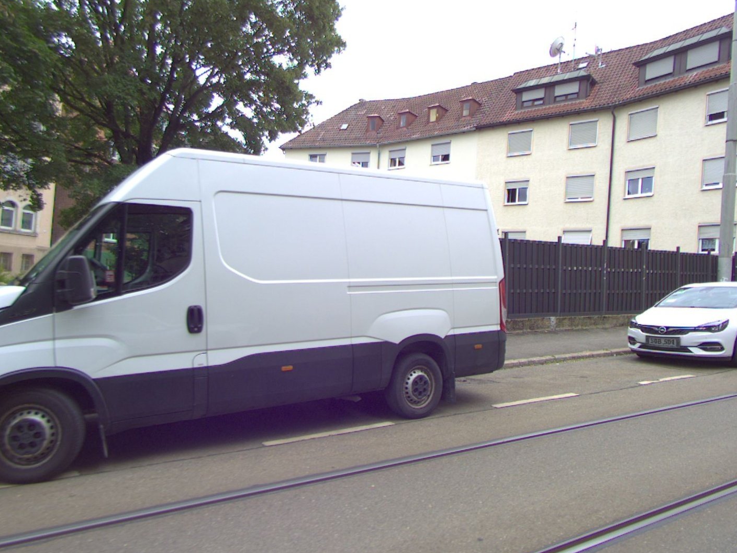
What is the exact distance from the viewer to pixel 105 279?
3732 millimetres

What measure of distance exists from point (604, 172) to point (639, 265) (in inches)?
543

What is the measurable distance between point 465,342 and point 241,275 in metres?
2.70

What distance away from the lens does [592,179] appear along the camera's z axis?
91.6ft

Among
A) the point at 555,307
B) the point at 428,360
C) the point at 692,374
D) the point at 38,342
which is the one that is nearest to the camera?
the point at 38,342

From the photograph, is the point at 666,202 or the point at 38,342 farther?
the point at 666,202

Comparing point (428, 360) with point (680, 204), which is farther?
point (680, 204)

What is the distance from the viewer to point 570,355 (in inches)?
394

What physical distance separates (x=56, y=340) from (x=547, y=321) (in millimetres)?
11776

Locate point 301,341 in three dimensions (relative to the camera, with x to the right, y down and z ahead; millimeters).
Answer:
(-635, 577, 4751)

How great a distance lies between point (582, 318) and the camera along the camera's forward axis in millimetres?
14016

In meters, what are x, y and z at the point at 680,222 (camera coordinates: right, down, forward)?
(14.16, -2.37, 24.40)

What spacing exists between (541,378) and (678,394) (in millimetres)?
1665

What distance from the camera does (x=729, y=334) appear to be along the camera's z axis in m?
9.29

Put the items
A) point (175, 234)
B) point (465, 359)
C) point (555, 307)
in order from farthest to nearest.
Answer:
1. point (555, 307)
2. point (465, 359)
3. point (175, 234)

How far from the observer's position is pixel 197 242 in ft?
14.0

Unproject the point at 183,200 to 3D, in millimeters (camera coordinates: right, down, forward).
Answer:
(-1555, -611, 4229)

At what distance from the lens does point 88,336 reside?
3.73m

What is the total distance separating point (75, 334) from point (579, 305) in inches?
509

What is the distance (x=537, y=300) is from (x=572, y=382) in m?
5.70

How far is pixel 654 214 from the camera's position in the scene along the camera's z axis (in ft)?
83.4

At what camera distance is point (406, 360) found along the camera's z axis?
5443mm

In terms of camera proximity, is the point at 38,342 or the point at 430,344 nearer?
the point at 38,342
